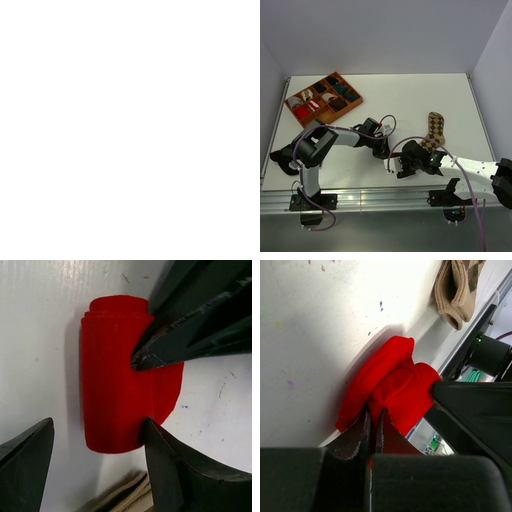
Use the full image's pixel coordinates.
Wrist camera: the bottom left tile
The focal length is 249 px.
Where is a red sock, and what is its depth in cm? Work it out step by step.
Location: (117, 395)
Endpoints: (131, 296), (131, 450)
Span in the image = 450 − 296 = 154 px
Real span ≈ 8.8 cm
Depth = focal length × real span ÷ span in the image = 249 × 8.8 ÷ 154 = 14.2 cm
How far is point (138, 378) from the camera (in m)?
0.15
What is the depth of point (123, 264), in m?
0.15
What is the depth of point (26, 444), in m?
0.10
